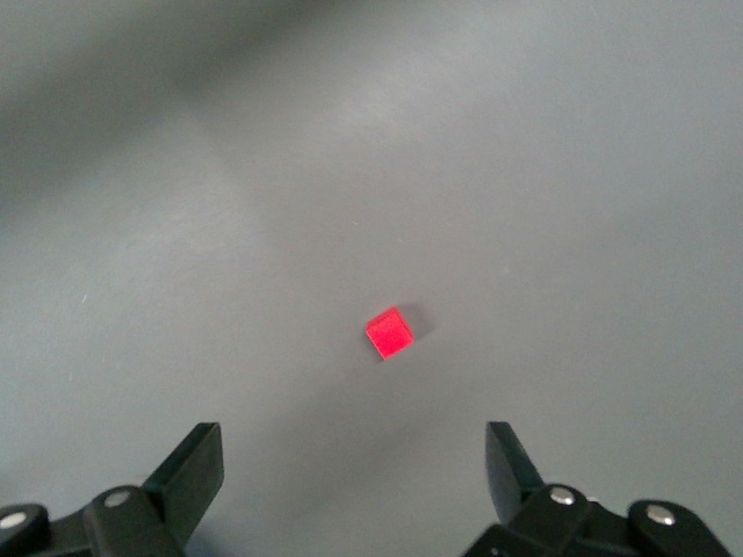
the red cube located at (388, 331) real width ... 4.0 centimetres
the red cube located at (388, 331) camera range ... 46.0 centimetres
